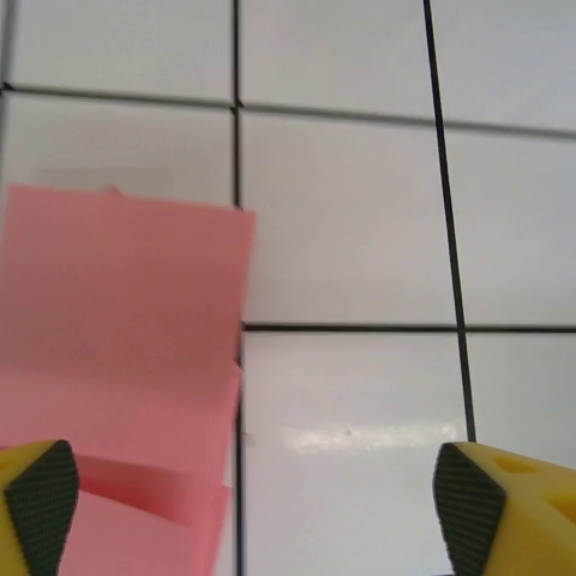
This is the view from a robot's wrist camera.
(1) For the pink paper sheet @ (111, 335), what's the left/right correction for the gripper?
Solution: Left: 56 mm
(2) In the approach direction, what's the distance between the fingertips and the pink paper sheet @ (111, 335)?
Solution: 89 mm
